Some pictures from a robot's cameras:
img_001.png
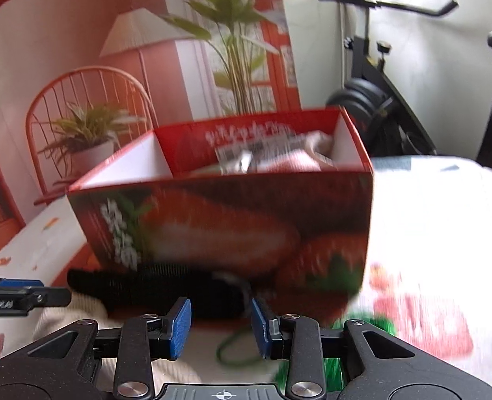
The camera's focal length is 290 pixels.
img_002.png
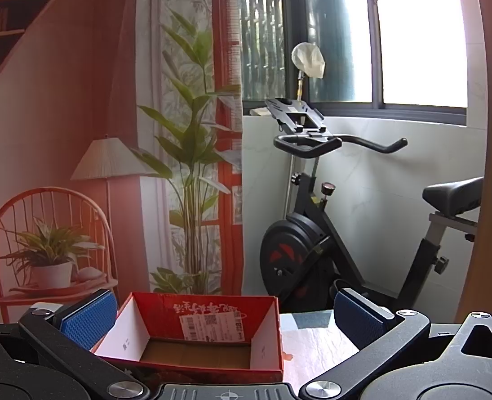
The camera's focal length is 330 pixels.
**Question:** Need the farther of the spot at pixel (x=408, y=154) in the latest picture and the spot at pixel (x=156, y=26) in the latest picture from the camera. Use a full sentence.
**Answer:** Of the two, the spot at pixel (x=408, y=154) in the latest picture and the spot at pixel (x=156, y=26) in the latest picture, the farther is the spot at pixel (x=408, y=154) in the latest picture.

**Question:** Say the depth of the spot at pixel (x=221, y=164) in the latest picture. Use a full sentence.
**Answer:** The image puts the spot at pixel (x=221, y=164) in the latest picture at a depth of 121.0 centimeters.

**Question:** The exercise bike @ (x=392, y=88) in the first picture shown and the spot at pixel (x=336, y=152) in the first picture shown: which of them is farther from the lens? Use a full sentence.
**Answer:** Looking at the exercise bike @ (x=392, y=88) in the first picture shown and the spot at pixel (x=336, y=152) in the first picture shown, the one further back is the exercise bike @ (x=392, y=88) in the first picture shown.

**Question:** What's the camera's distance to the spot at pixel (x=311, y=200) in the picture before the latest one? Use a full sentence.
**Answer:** The spot at pixel (x=311, y=200) in the picture before the latest one appears at a camera distance of 22.8 centimeters.

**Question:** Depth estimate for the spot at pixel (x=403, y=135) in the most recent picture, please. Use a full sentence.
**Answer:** In camera coordinates, the spot at pixel (x=403, y=135) in the most recent picture has a depth of 123.9 centimeters.

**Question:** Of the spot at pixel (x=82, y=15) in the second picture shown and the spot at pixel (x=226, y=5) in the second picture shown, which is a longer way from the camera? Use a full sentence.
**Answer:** Between the spot at pixel (x=82, y=15) in the second picture shown and the spot at pixel (x=226, y=5) in the second picture shown, the object deeper in the scene is the spot at pixel (x=226, y=5) in the second picture shown.

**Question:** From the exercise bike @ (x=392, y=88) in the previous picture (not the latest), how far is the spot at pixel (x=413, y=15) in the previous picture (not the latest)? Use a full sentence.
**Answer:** The Euclidean distance from the exercise bike @ (x=392, y=88) in the previous picture (not the latest) to the spot at pixel (x=413, y=15) in the previous picture (not the latest) measures 42.0 centimeters.

